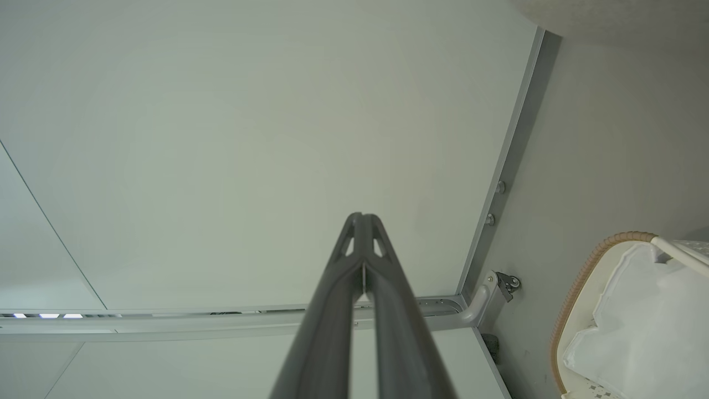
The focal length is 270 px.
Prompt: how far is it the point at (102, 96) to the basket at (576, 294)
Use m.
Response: 0.896 meters

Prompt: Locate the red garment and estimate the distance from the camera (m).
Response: I can't answer that: there isn't a red garment in the photo.

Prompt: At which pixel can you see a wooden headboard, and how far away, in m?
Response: I can't find the wooden headboard in this picture.

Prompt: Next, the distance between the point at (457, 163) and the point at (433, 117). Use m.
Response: 0.140 meters

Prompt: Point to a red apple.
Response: I can't see the red apple here.

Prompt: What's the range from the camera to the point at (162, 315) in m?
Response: 0.806 meters

